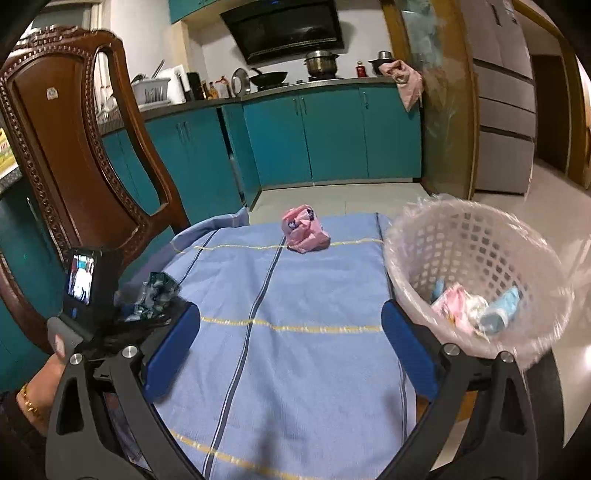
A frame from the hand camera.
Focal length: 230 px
- Camera distance of the spot at (235, 297)? Roughly is fine. Spell it out.
- thirty centimetres
- Would you say the spot at (212, 182) or the spot at (131, 276) is farther from the camera?
- the spot at (212, 182)
- Could you work out the distance between the spot at (215, 200) and the spot at (209, 137)? Roughly is fine. Spell it out.
- thirty-six centimetres
- Which lies at a shorter distance from the camera: the spot at (349, 62) or the spot at (361, 234)?
- the spot at (361, 234)
- How much is the distance from the spot at (235, 297) to the spot at (361, 234)? Roughly is fine. Spell it out.
- twenty-two centimetres
- What is the depth value of the spot at (215, 200)? Roughly is fine. Spell it out.
- one hundred twenty centimetres
